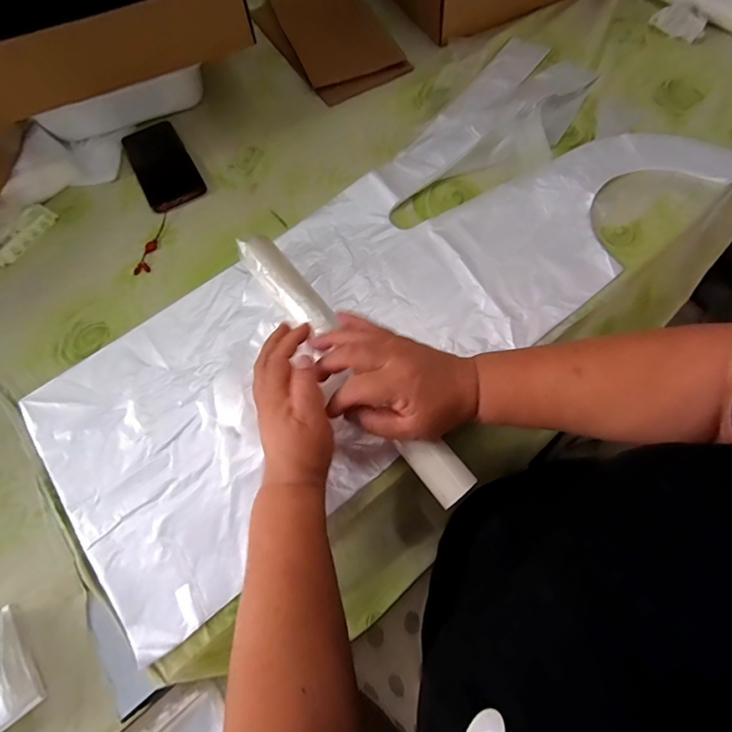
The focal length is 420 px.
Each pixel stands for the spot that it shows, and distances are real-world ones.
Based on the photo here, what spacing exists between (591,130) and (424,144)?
0.235 meters

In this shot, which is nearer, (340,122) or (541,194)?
(541,194)

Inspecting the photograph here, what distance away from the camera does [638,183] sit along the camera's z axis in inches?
20.57

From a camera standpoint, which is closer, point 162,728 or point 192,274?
point 162,728

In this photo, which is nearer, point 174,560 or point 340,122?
point 174,560

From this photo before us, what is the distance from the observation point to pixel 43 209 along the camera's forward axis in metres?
0.568

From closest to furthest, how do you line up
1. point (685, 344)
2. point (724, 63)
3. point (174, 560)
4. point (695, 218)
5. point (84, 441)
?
point (685, 344), point (174, 560), point (84, 441), point (695, 218), point (724, 63)

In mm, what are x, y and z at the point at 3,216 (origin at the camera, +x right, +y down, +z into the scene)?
(-469, -194, 547)

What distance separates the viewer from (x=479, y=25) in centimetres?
80.6

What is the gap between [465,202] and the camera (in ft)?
1.736

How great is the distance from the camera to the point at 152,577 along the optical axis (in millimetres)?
395

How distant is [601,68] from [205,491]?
2.550ft

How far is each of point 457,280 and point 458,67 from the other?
1.210 ft

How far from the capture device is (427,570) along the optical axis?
481mm

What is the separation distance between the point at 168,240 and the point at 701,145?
716 mm

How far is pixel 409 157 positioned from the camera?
1.815ft

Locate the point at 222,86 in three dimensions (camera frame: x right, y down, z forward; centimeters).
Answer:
(-22.7, -44.3, 65.2)

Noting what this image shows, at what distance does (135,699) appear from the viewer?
36.9 cm

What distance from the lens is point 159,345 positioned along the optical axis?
0.486 metres

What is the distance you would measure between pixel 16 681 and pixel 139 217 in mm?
497

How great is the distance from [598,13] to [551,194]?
0.395 metres

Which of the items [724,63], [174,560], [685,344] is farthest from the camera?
[724,63]

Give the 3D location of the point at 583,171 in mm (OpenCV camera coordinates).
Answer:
(285, -254, 529)
